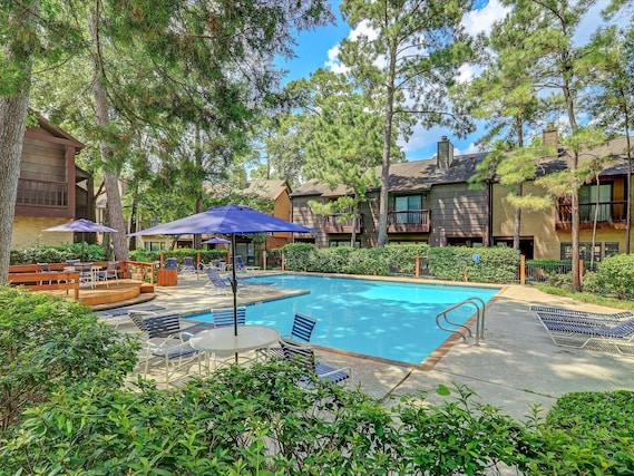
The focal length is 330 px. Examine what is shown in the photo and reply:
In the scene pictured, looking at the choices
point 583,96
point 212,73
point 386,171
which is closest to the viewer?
point 212,73

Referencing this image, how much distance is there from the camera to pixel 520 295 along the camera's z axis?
1227 centimetres

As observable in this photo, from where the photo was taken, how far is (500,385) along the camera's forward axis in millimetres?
4550

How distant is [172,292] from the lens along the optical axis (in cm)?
1248

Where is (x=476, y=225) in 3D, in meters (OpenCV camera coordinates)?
(9.83, -0.76, 20.57)

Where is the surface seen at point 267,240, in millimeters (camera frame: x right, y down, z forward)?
(-4217, 184, 28079)

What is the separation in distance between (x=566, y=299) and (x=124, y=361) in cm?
1334

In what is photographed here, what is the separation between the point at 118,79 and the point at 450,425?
7989mm

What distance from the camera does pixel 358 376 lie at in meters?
4.82

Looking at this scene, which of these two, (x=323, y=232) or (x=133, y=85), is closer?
(x=133, y=85)

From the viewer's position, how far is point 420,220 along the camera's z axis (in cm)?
2238

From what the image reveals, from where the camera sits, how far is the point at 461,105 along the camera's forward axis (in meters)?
18.8

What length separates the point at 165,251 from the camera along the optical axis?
63.2 feet

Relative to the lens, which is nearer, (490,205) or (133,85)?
(133,85)

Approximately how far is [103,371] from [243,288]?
37.6 feet

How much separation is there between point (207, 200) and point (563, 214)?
20850mm

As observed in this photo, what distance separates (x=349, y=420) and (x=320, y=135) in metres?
18.6

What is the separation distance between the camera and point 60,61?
5847mm

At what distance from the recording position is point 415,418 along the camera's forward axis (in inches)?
72.2

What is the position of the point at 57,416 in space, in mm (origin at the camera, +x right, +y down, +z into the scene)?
(-1302, 892, 1625)

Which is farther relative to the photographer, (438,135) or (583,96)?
(438,135)

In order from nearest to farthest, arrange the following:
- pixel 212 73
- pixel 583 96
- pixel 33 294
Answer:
pixel 33 294
pixel 212 73
pixel 583 96

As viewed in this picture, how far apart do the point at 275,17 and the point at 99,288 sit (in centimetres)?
1038
